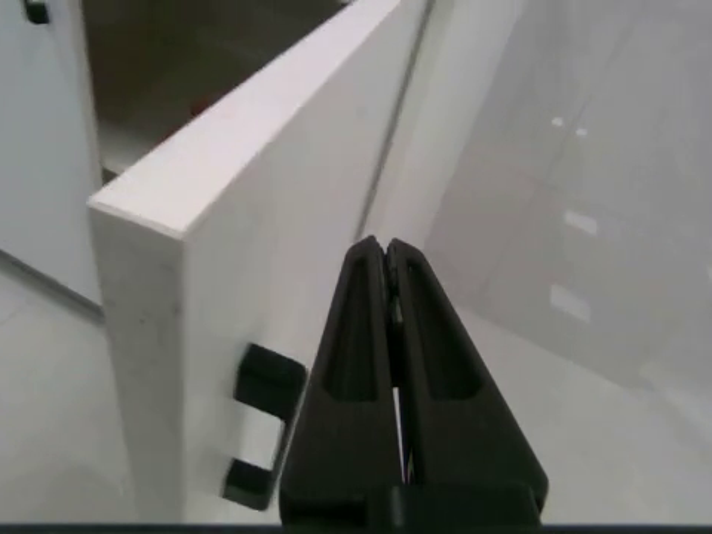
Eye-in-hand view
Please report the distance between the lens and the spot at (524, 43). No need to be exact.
roughly 0.85 metres
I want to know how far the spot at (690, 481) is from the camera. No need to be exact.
roughly 0.93 metres
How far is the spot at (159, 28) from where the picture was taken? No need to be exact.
roughly 0.94 metres
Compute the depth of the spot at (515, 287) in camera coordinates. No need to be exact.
roughly 1.15 metres
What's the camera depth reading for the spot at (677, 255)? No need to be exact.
roughly 0.94 metres
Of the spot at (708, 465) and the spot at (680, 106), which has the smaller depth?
the spot at (680, 106)
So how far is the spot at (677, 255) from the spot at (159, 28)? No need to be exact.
roughly 1.12 metres
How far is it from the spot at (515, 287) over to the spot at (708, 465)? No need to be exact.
roughly 0.52 metres
